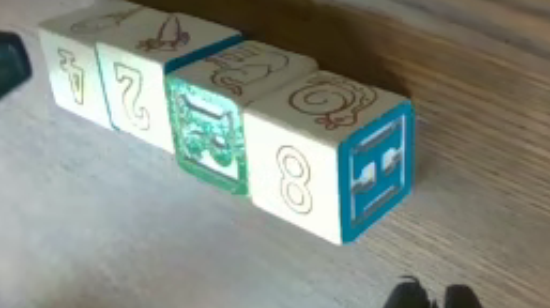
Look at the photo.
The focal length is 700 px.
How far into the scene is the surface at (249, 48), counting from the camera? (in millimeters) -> Estimated at 204 mm.
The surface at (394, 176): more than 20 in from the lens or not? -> No.
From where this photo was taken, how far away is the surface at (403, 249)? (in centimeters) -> Close to 20.2 cm.
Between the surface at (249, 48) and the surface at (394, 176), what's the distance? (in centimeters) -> Somewhere around 5.8 cm.
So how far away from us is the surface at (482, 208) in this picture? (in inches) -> It's roughly 6.9 in from the lens.
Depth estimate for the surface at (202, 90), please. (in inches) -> About 7.2 in.
